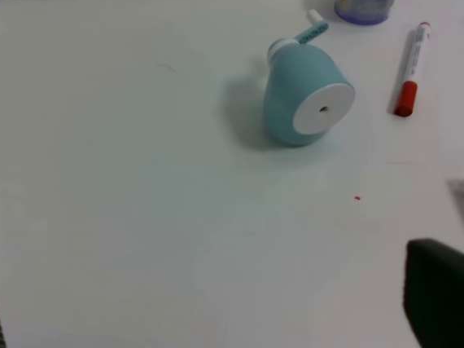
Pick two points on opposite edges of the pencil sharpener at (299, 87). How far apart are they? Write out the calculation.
Physical span ≈ 7.0 cm
Edge pixels: (264, 102), (340, 72)
Span in pixels = √((340 - 264)² + (102 - 72)²) = 82 px
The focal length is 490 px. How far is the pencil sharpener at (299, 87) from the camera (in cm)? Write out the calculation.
Depth = focal length × physical span / span in pixels = 490 × 7.0 / 82 = 41.8 cm
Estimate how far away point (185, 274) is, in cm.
37.4
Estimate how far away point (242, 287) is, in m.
0.366
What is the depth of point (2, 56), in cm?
55.2
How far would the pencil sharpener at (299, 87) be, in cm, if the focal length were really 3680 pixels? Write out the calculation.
Depth = focal length × physical span / span in pixels = 3680 × 7.0 / 82 = 314.1 cm
